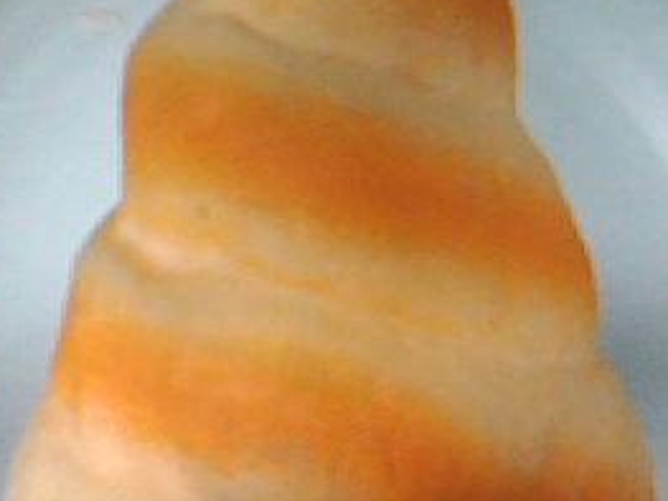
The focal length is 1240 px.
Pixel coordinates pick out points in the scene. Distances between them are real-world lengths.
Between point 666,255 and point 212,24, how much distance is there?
179 mm

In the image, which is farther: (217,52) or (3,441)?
(3,441)

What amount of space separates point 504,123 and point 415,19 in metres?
0.015

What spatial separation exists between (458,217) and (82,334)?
38 mm

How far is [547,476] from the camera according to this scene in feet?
0.394

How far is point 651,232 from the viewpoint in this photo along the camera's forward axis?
280 millimetres

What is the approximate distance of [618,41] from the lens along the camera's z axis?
0.919ft

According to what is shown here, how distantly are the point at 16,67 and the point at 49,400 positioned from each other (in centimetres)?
15.2

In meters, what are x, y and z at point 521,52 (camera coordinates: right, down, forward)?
(0.042, -0.044, 0.278)

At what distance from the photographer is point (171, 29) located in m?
0.126

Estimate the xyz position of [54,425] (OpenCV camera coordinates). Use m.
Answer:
(-0.026, 0.017, 0.117)

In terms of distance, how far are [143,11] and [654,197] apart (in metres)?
0.119

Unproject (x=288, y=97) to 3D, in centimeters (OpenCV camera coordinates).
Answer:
(-0.4, -1.4, 11.9)

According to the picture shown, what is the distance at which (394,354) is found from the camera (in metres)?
0.114

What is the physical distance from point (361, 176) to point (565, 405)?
0.032 meters

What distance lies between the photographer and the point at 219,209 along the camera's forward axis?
0.116 metres

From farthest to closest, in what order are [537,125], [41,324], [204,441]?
[537,125] → [41,324] → [204,441]

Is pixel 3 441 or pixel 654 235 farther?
pixel 654 235

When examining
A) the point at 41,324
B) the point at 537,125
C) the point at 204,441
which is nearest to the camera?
the point at 204,441

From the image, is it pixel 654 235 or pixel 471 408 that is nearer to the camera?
pixel 471 408

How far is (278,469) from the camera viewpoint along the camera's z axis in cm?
10.8

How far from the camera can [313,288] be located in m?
0.115

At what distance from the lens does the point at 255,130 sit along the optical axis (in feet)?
0.384
